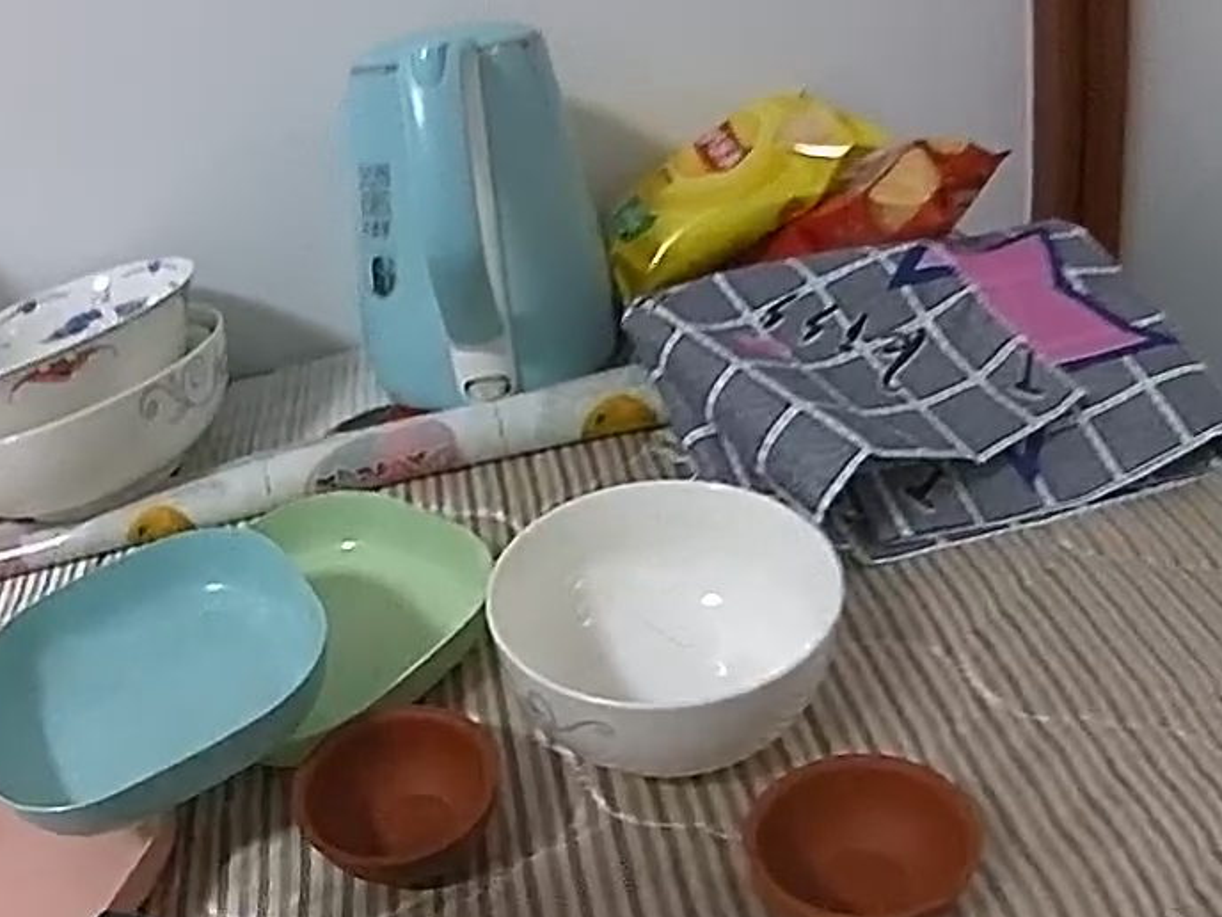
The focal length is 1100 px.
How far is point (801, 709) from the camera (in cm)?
36.9
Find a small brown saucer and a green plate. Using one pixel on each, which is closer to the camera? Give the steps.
Small brown saucer: at (856, 848), depth ≈ 33.8 cm
Green plate: at (404, 576), depth ≈ 47.8 cm
Comparison: 33.8 < 47.8
Answer: small brown saucer
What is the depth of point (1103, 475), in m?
0.485
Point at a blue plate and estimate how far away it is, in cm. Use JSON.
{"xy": [146, 679], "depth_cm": 39.7}
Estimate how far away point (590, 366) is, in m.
0.601
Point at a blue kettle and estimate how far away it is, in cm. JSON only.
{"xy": [482, 247], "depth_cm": 48.4}
